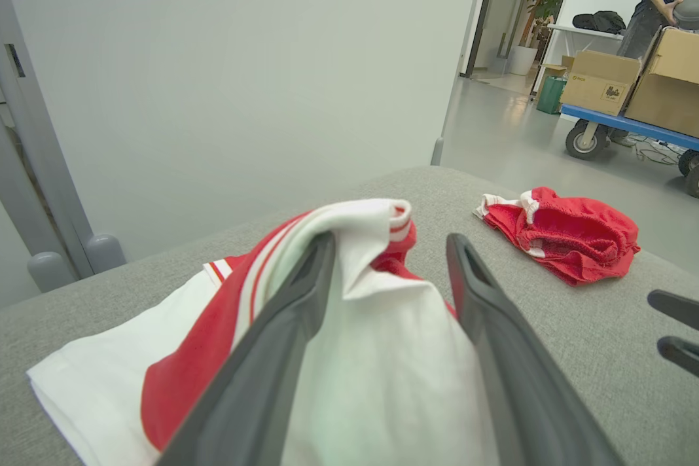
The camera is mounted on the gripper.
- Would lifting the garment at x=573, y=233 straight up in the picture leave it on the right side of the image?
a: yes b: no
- a
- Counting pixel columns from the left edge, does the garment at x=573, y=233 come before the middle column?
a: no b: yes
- a
